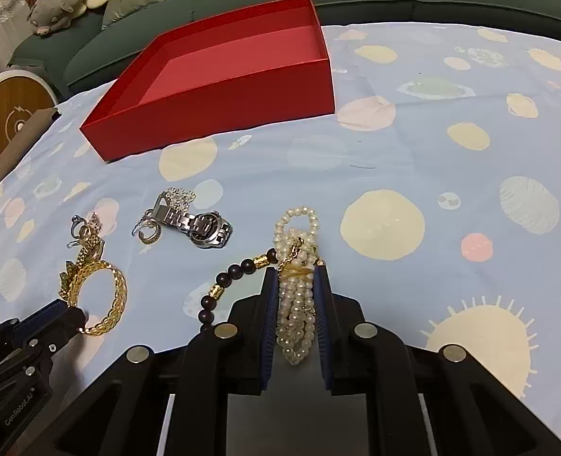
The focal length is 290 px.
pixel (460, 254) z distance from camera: 13.5 centimeters
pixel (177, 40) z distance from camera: 35.8 centimeters
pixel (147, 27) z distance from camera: 78.6 centimeters
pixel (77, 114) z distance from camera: 37.2 centimeters
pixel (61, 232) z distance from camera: 22.4 centimeters
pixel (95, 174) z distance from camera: 26.2 centimeters
